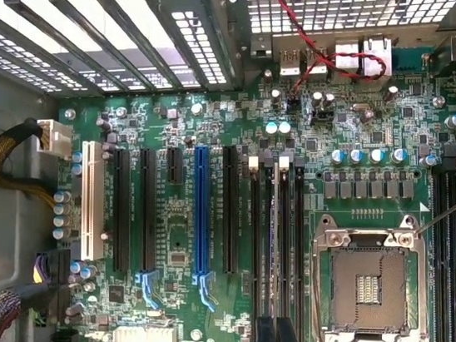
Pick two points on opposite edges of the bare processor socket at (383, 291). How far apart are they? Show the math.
True span ≈ 7.8 cm
Endpoints: (312, 291), (426, 291)
Apparent span = 426 - 312 = 114 px
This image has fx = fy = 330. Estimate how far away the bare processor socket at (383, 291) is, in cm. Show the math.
Distance from the camera = focal length * true span / apparent span = 330 * 7.8 / 114 = 22.6 cm
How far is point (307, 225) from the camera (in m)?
0.233
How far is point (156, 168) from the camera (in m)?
0.245
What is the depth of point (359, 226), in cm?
22.9
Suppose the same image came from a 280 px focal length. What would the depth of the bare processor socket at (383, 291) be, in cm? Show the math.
Distance from the camera = focal length * true span / apparent span = 280 * 7.8 / 114 = 19.2 cm
